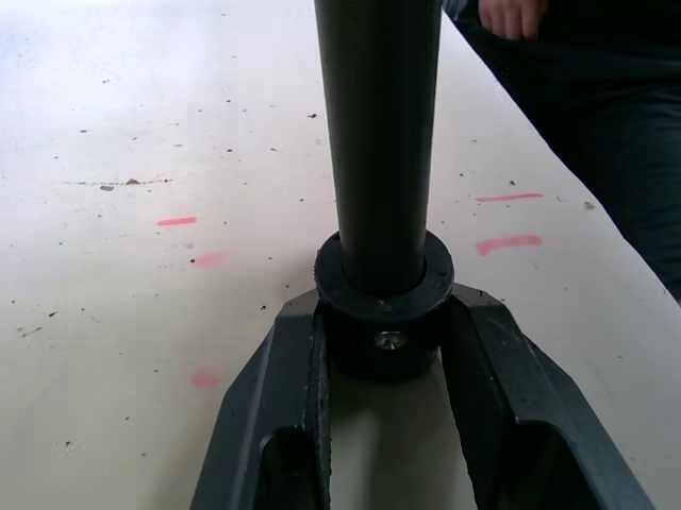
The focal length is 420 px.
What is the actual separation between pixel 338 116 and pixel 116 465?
80mm

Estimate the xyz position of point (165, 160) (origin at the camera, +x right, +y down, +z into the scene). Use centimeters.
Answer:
(-6.2, -3.3, 14.8)

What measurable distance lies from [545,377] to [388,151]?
0.042 m

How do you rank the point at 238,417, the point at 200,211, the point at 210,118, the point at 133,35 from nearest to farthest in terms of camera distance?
the point at 238,417, the point at 200,211, the point at 210,118, the point at 133,35

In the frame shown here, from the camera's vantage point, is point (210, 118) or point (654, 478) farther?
point (210, 118)

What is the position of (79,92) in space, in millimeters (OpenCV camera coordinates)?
(-113, -69, 177)

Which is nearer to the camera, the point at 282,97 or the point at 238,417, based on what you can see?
the point at 238,417

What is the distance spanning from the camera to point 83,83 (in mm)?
182

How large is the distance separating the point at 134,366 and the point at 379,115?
80mm

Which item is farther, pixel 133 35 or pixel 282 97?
pixel 133 35

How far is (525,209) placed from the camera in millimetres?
135

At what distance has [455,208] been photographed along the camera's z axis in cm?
13.5

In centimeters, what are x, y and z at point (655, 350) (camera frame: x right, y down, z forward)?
(7.9, 2.4, 10.2)

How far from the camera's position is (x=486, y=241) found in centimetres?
12.6

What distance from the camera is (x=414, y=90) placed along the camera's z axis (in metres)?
0.059

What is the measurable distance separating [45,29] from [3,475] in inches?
9.00

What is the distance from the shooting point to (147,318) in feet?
0.344

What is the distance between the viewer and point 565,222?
132mm

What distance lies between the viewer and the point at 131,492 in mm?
79

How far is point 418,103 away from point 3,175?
0.151 metres

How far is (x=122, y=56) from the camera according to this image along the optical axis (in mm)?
198

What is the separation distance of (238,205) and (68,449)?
78 millimetres

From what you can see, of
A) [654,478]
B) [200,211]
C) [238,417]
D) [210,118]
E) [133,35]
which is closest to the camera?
[238,417]
